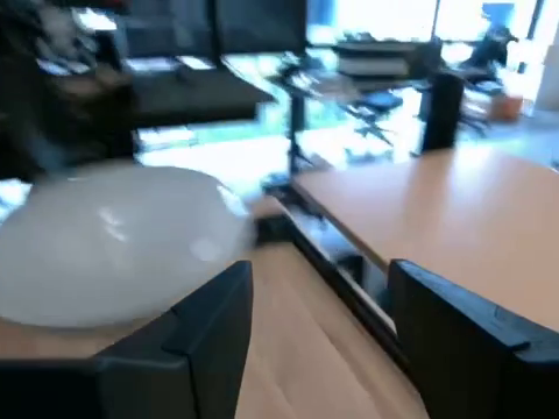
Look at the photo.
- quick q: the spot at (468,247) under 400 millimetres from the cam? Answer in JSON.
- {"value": false}
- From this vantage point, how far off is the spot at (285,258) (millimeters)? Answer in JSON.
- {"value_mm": 662}
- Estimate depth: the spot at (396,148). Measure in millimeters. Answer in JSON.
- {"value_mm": 3062}
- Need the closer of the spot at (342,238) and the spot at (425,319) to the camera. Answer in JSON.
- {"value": "spot at (425,319)"}
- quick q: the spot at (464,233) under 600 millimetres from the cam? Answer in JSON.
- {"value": false}
